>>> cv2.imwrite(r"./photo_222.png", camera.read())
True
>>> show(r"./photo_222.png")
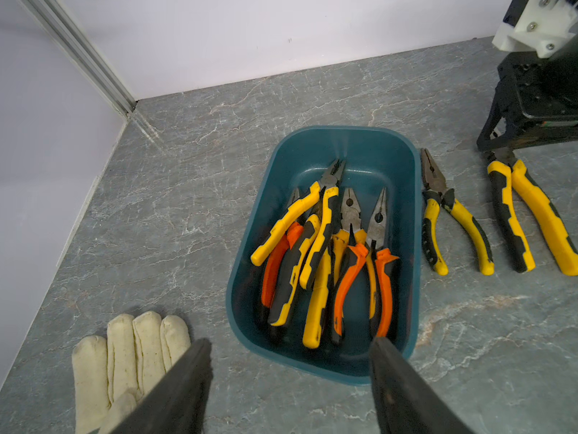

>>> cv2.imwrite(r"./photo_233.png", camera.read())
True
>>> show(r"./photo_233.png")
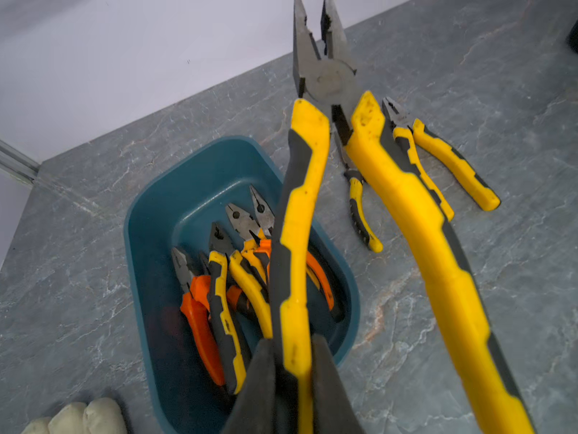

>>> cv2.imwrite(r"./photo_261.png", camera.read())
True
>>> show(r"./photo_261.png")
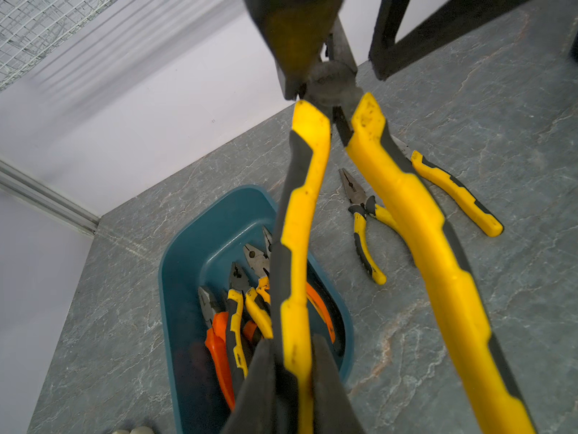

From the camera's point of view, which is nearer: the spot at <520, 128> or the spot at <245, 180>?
The spot at <520, 128>, it seems.
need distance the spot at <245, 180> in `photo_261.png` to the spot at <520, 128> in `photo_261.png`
Around 0.370 m.
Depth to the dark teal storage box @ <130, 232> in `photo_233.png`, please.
The dark teal storage box @ <130, 232> in `photo_233.png` sits about 0.249 m away.
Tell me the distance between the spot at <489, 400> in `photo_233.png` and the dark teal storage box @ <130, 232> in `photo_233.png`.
Looks like 0.285 m.
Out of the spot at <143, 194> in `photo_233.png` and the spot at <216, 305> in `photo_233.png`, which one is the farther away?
The farther one is the spot at <143, 194> in `photo_233.png`.
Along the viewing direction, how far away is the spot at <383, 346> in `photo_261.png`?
Looks like 0.226 m.
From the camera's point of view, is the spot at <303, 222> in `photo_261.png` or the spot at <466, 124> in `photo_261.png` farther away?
The spot at <466, 124> in `photo_261.png`, I'd say.
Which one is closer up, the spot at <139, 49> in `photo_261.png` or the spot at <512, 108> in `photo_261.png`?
The spot at <512, 108> in `photo_261.png` is closer.
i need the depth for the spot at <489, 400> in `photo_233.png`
I'd say 0.064 m.
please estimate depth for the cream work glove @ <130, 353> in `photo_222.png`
It's about 0.272 m away.
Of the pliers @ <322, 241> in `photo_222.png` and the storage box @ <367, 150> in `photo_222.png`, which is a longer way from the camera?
Probably the storage box.
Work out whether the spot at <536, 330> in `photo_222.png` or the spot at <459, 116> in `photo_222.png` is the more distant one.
The spot at <459, 116> in `photo_222.png` lies farther out.
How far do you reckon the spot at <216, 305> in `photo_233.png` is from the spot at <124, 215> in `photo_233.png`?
I get 0.252 m.
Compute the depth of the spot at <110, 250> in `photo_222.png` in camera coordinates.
I'd estimate 0.366 m.
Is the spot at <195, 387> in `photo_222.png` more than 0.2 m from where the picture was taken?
no
